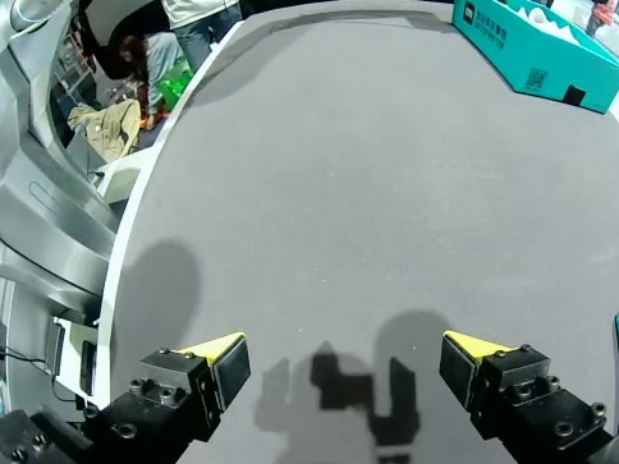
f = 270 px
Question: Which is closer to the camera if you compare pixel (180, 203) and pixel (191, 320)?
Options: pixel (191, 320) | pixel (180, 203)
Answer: pixel (191, 320)

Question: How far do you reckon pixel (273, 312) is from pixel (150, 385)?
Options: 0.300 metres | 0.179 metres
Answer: 0.179 metres

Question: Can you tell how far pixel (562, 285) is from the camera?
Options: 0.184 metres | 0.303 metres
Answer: 0.184 metres

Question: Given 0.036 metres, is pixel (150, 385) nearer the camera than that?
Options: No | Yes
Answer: No

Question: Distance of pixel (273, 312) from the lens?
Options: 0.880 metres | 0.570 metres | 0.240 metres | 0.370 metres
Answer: 0.240 metres

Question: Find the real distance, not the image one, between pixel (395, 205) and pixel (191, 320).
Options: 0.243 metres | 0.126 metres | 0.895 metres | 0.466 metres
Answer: 0.243 metres

